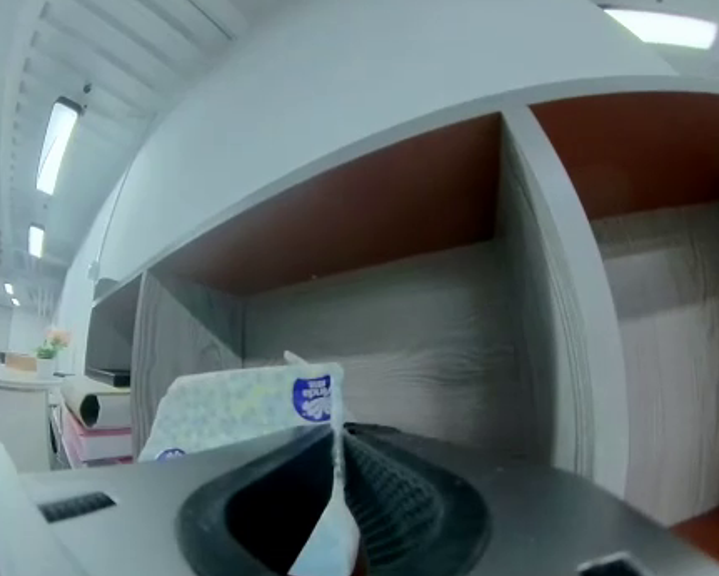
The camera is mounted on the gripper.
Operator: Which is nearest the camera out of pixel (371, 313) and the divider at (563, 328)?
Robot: The divider at (563, 328)
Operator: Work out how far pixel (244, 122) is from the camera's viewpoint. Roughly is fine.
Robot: Roughly 489 mm
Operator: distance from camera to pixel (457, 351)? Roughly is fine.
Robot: Roughly 194 mm
